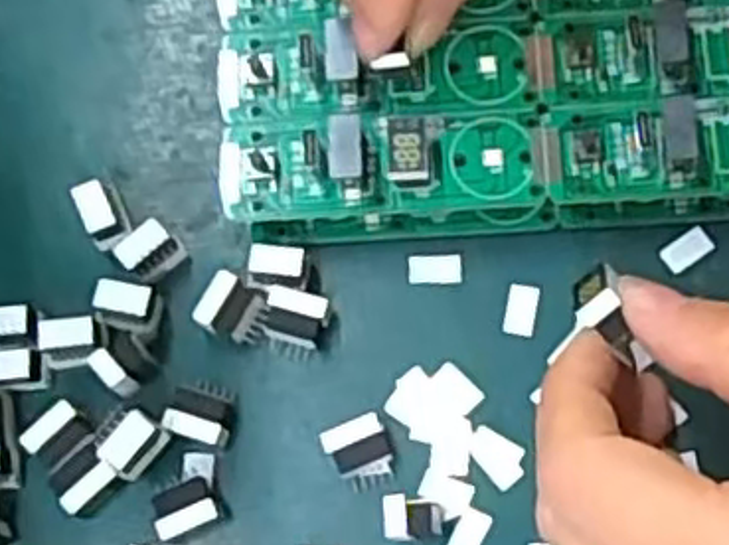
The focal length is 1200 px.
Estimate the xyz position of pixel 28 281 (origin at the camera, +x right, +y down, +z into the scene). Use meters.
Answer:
(-0.074, 0.002, 0.280)

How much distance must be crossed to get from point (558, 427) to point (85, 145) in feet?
0.459

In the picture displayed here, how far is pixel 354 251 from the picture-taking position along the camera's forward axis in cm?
27.4

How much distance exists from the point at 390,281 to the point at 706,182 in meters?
0.073

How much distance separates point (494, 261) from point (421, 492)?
2.14 inches

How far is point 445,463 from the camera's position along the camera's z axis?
10.08 inches

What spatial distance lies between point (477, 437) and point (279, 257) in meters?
0.058

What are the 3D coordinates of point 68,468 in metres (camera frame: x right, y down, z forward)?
(-0.061, 0.041, 0.257)

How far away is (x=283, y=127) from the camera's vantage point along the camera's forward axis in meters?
0.266

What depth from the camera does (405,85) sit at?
0.871 ft

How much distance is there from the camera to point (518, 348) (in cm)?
26.3

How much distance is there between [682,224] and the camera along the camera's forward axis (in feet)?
0.871

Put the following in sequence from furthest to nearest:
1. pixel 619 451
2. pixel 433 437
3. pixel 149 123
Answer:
pixel 149 123
pixel 433 437
pixel 619 451

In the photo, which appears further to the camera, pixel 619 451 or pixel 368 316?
pixel 368 316

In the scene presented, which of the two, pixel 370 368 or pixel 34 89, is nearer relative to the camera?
pixel 370 368

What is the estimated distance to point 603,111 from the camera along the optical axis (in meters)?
0.259

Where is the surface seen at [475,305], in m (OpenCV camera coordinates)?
(0.025, 0.007, 0.267)

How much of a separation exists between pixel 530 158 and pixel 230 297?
0.072 metres

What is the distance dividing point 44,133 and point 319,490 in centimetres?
10.5

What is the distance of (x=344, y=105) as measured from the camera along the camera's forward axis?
267 millimetres

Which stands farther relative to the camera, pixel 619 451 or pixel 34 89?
pixel 34 89

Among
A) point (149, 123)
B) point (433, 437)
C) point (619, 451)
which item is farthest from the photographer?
point (149, 123)

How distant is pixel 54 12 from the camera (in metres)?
0.299
